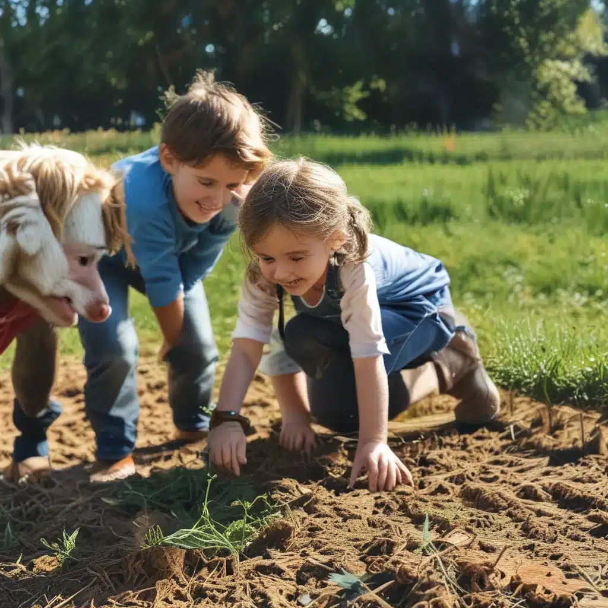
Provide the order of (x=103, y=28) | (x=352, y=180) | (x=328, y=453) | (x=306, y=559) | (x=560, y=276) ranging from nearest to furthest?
(x=306, y=559) < (x=328, y=453) < (x=560, y=276) < (x=352, y=180) < (x=103, y=28)

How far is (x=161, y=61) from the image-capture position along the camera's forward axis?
22.9 meters

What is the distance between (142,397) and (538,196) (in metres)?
3.65

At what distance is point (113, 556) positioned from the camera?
7.56 ft

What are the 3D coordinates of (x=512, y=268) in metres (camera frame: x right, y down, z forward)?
(1.37, -0.24, 5.44)

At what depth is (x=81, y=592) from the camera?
2131mm

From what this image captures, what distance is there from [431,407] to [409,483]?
3.20ft

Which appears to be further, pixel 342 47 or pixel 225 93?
pixel 342 47

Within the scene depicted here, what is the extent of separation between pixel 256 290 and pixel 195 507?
29.3 inches

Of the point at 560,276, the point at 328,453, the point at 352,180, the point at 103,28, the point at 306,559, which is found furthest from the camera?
the point at 103,28

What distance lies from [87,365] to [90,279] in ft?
2.16

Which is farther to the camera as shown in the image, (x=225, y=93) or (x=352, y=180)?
(x=352, y=180)

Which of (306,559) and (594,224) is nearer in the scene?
(306,559)

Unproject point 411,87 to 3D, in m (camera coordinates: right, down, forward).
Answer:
(3.01, -6.08, 23.22)

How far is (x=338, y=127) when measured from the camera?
947 inches

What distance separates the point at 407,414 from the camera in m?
3.51

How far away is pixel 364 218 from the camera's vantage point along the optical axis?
2670 millimetres

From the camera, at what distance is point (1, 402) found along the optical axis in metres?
4.01

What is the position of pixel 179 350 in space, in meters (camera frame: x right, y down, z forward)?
(-0.53, 0.20, 3.48)

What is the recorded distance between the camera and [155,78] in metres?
23.0

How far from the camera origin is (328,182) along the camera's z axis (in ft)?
8.35

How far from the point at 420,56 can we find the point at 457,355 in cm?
2170

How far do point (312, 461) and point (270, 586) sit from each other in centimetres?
87
